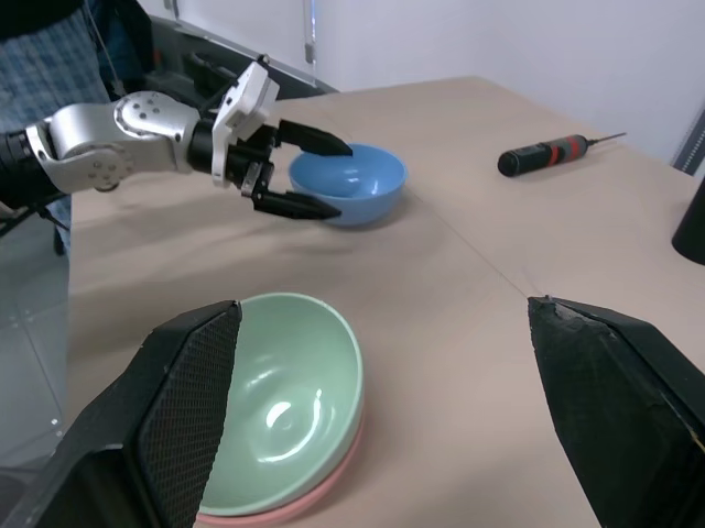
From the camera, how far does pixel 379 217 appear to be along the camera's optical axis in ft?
1.578

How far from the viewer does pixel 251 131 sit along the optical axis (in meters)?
0.363

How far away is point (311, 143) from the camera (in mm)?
420

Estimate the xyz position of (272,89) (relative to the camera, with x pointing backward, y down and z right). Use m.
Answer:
(-0.360, -0.145, -0.061)

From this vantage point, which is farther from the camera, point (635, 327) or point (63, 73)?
point (63, 73)

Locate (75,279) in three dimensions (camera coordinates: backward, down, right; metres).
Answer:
(-0.420, 0.016, -0.264)

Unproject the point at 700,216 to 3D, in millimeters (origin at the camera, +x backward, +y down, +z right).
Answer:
(-454, -51, 373)

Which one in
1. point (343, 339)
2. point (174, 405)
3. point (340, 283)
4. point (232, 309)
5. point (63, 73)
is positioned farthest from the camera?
point (63, 73)

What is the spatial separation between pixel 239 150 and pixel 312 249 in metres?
0.132

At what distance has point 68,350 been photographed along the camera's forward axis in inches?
14.12

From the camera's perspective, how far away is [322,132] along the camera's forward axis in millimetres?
423

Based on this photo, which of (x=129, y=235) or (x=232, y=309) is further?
(x=129, y=235)

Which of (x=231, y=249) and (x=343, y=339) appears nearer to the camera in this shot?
(x=343, y=339)

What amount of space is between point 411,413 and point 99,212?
0.419 meters

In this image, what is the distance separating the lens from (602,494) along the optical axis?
0.071 metres

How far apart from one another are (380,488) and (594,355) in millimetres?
245

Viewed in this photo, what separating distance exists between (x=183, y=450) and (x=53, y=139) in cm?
37.7

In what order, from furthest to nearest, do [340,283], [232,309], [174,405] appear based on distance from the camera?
[340,283] > [232,309] > [174,405]

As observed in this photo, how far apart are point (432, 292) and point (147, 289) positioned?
27.3 centimetres

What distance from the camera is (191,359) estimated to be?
72 mm

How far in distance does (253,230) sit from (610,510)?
0.445 metres

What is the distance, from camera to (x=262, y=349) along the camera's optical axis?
0.322 metres

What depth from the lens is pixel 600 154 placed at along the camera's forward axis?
2.178 ft
